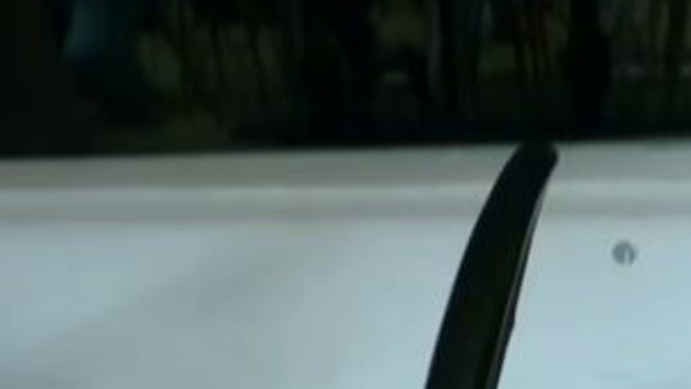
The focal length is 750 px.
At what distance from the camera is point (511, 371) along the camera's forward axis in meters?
0.606

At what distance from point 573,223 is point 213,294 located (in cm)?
30.4

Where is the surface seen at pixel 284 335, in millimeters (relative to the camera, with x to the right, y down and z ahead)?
(-51, 122, 644)

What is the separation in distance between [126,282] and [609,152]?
409 millimetres

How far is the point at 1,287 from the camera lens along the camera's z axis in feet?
2.239

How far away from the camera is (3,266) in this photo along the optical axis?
0.669 m

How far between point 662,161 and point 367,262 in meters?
0.232

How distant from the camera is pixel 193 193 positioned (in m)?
0.576

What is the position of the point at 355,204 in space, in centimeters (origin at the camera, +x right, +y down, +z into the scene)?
(0.9, 0.8, 54.9)

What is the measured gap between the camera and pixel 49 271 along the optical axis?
65.9 centimetres

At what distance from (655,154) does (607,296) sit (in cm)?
12.1

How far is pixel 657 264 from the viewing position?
51.5cm

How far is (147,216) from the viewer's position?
603mm

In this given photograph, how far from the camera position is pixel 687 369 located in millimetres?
563

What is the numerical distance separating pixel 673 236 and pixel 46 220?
0.486m

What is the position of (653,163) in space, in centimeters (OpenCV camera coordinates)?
(20.4, -2.1, 47.7)

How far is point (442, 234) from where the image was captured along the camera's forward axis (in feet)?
1.806

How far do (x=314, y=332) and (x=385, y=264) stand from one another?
0.336 ft
